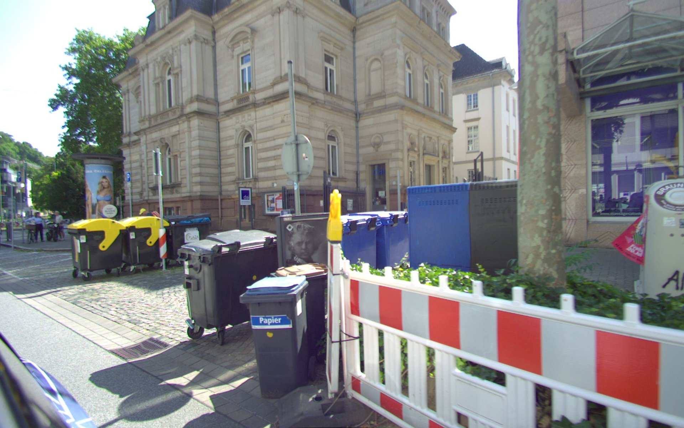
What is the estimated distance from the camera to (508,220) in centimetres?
487

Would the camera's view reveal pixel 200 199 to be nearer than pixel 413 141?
Yes

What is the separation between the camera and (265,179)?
18.5 metres

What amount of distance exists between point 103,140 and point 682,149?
130ft

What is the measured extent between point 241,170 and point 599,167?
640 inches

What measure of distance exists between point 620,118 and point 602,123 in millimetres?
366

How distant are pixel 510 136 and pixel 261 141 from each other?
3278 cm

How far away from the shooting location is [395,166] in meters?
19.9

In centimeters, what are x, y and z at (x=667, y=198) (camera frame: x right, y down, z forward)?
(790, -34, 848)

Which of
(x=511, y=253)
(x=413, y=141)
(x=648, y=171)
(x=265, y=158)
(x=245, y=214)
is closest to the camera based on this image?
(x=511, y=253)

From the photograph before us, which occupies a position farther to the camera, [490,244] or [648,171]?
[648,171]

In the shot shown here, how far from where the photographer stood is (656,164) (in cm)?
865

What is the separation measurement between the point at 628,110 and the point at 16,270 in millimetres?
17508

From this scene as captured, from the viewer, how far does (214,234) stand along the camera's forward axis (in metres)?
4.38

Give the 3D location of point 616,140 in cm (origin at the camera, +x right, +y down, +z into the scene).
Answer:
(719, -181, 915)

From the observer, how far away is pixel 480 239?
16.8 ft

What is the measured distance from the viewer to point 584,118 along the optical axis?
8.91 meters

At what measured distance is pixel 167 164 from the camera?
2293 centimetres

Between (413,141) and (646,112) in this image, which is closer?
(646,112)

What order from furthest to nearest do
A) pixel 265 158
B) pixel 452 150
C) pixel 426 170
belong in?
1. pixel 452 150
2. pixel 426 170
3. pixel 265 158

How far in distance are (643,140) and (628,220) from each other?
79.5 inches

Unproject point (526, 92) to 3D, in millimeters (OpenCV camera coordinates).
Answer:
(1371, -846, 2564)

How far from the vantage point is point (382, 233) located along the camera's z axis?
676 centimetres
